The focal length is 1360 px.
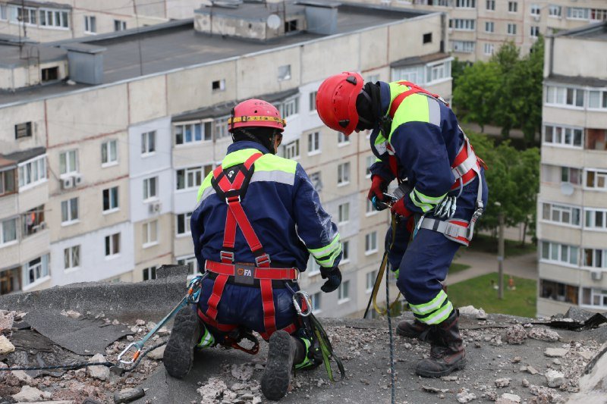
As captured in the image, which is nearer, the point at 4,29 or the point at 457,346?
the point at 457,346

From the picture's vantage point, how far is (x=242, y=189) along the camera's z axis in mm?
12602

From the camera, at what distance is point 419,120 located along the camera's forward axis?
41.7 feet

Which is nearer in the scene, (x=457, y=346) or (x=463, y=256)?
(x=457, y=346)

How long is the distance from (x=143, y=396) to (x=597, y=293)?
1715 inches

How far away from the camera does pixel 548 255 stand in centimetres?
5459

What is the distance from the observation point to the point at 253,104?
13.1m

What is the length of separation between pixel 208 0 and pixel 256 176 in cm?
5197

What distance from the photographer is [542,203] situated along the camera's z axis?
178ft

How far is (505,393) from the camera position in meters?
12.9

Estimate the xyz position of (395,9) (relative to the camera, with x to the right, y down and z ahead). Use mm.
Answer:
(4131, -8635, 61094)

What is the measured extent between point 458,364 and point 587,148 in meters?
40.6

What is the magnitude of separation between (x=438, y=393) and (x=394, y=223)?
1.89 m

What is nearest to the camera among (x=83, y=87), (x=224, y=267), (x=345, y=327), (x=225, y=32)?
(x=224, y=267)

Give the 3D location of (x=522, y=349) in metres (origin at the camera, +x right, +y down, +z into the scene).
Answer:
(2.28, 1.53, 14.21)

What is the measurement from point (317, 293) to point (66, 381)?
4075 centimetres

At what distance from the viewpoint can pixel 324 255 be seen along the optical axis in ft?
42.1

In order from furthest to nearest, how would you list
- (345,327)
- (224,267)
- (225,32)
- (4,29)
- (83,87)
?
(4,29) → (225,32) → (83,87) → (345,327) → (224,267)

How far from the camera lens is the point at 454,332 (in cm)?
1347

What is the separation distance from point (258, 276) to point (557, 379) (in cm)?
308

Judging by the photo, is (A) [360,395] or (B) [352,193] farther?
(B) [352,193]

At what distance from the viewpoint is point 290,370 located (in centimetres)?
1229

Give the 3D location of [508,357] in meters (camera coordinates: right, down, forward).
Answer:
(2.10, 1.59, 13.95)
